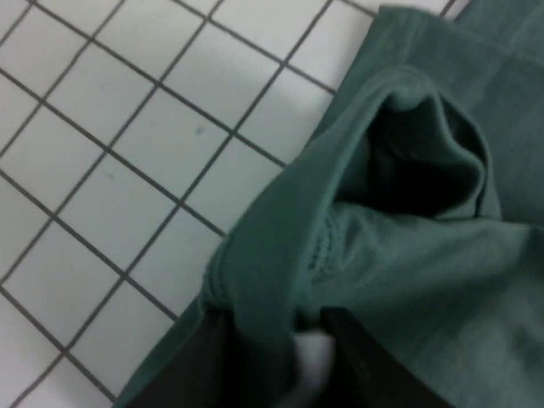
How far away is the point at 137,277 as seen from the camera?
23.2 cm

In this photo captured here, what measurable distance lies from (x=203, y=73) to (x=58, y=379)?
0.159 metres

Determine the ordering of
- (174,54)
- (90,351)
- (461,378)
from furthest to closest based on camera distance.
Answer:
(174,54), (90,351), (461,378)

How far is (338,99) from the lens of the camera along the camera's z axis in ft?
0.778

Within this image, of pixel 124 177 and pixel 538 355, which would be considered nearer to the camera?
pixel 538 355

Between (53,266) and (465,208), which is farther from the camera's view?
(53,266)

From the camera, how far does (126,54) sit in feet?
0.897

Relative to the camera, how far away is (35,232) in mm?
250

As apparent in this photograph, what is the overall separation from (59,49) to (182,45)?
72 millimetres

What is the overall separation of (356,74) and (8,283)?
0.192 meters

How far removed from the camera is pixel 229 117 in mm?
249

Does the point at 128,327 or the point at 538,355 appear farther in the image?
the point at 128,327

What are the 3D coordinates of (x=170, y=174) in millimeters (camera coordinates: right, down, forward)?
(-49, -14, 246)

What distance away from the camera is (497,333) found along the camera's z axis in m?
0.189

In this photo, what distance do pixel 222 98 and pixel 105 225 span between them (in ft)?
0.274

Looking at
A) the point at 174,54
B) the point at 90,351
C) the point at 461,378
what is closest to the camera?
the point at 461,378

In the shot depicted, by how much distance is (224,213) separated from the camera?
23.4 centimetres

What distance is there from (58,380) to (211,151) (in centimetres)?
12.4

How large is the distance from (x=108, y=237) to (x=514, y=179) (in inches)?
7.00

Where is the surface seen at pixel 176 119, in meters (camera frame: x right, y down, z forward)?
(-0.047, -0.042, 0.255)

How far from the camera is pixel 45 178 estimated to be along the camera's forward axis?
259mm

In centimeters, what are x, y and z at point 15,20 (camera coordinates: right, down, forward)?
(-14.9, -10.6, 29.7)

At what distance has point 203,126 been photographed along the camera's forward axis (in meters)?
0.251
